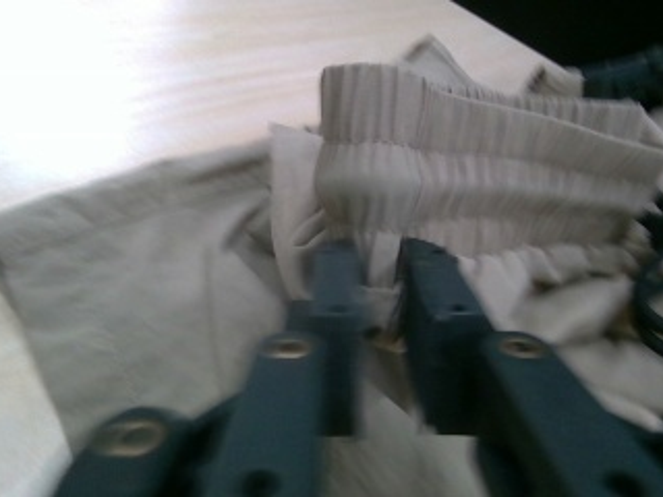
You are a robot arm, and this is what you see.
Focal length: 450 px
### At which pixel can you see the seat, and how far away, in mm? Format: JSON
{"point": null, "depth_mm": null}

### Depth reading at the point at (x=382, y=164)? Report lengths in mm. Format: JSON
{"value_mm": 132}

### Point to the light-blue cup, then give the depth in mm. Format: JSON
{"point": null, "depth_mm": null}

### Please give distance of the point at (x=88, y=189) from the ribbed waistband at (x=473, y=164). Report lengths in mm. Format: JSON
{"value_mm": 152}

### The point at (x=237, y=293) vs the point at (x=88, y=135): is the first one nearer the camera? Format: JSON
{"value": true}

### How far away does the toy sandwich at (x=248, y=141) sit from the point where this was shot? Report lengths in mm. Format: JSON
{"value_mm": null}

